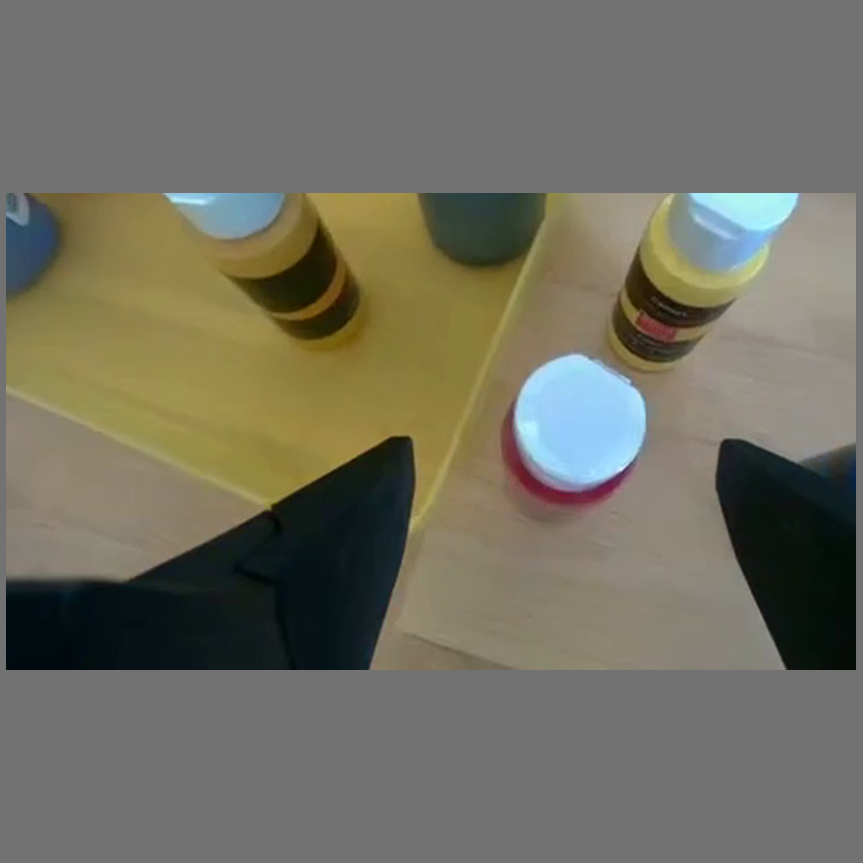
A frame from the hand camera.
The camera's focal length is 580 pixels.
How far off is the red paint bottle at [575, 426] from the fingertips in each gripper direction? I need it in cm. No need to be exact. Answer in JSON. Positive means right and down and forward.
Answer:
{"right_cm": 0, "down_cm": 0, "forward_cm": 1}
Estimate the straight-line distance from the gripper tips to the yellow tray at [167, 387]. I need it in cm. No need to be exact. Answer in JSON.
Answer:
{"answer_cm": 18}
